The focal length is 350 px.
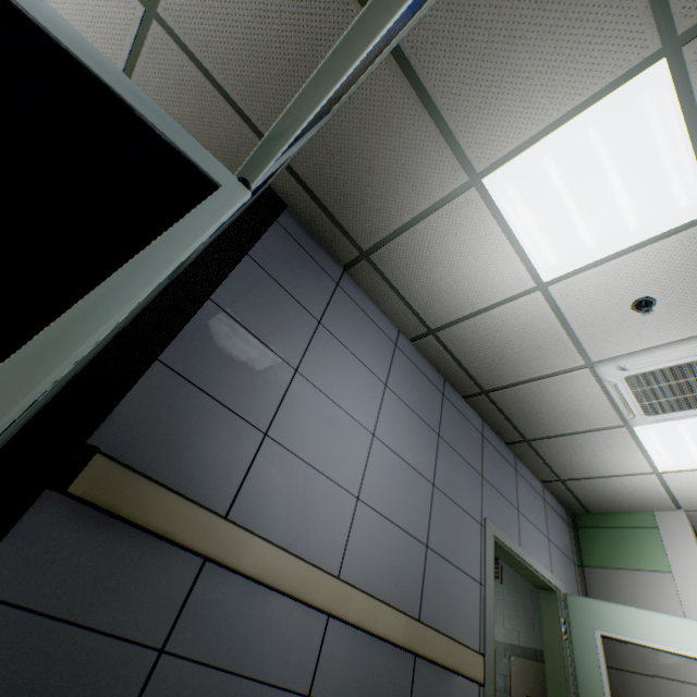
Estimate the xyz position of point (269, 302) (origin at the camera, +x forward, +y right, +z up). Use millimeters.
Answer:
(2350, -532, 312)

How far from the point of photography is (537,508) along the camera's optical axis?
14.4 ft

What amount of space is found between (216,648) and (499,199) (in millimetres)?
2904

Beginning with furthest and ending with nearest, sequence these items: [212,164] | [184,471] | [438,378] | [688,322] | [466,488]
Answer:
[438,378], [466,488], [688,322], [184,471], [212,164]

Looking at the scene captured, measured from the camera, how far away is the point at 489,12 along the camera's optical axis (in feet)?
5.70

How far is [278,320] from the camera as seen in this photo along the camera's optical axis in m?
2.35

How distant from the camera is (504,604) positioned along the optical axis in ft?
16.1

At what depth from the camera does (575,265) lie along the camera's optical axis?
2.52m

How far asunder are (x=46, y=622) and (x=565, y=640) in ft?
15.5

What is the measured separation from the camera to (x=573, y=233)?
93.2 inches

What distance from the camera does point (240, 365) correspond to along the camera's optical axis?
6.66 feet

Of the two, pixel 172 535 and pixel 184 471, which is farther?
pixel 184 471

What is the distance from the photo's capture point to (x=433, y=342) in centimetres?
342

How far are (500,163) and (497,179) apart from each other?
0.09m

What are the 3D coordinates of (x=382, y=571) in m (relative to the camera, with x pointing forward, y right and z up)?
(2.28, 0.22, -1.46)

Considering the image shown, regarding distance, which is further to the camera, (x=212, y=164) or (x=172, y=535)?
(x=172, y=535)

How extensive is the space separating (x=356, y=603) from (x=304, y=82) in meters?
3.13

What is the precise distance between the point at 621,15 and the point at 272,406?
2619 millimetres

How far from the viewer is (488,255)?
2.64 metres

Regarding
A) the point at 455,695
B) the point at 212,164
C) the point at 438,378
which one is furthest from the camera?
the point at 438,378

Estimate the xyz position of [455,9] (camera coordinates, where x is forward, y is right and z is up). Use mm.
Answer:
(1760, 542, 1713)

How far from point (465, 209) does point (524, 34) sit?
92 cm

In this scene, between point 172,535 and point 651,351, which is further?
point 651,351
